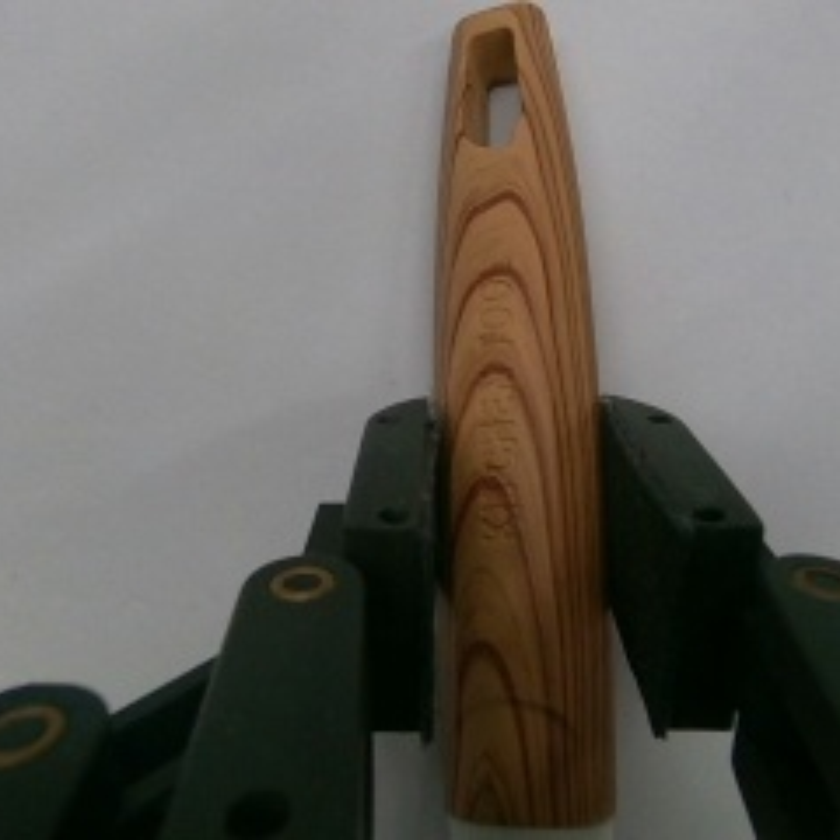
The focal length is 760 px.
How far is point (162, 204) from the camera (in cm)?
12.6
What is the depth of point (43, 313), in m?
0.122
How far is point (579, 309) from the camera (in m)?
0.096
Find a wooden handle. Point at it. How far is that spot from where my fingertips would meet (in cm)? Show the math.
Where the fingertips would meet: pixel (502, 471), depth ≈ 11.4 cm
Wooden handle: pixel (512, 330), depth ≈ 9.2 cm
Forward = object depth - fingertip depth = 9.2 - 11.4 = -2.2 cm
Right of the fingertips ≈ -0.1 cm
Down from the fingertips ≈ -1.8 cm
Distance = √(forward² + right² + down²) = √((-2.2)² + (-0.1)² + (-1.8)²) = 2.8 cm
